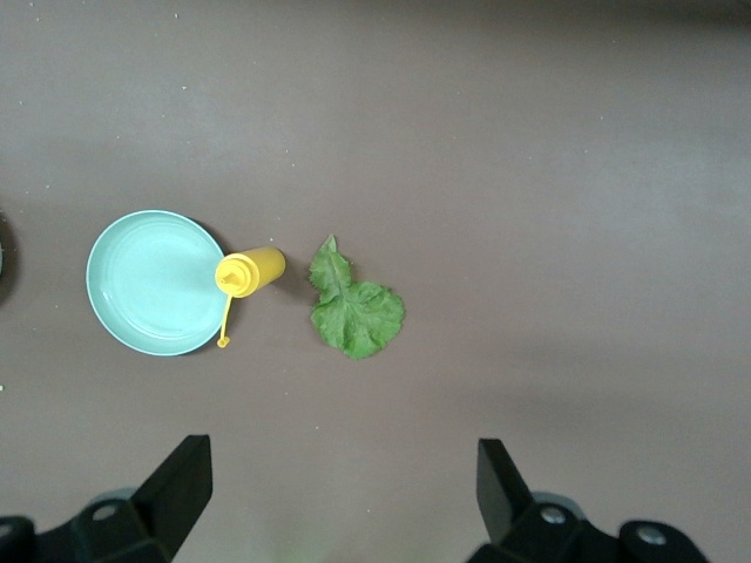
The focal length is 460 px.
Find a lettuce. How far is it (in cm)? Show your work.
Pixel: (356, 313)
Edges: (310, 271), (387, 342)
Size in pixels = √((387 - 310)² + (342 - 271)²) = 105 px
Real size ≈ 14.3 cm
Depth = focal length · real size / size in pixels = 460 · 14.3 / 105 = 62.6 cm
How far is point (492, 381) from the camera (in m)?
0.639
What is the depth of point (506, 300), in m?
0.621
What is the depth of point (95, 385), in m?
0.659
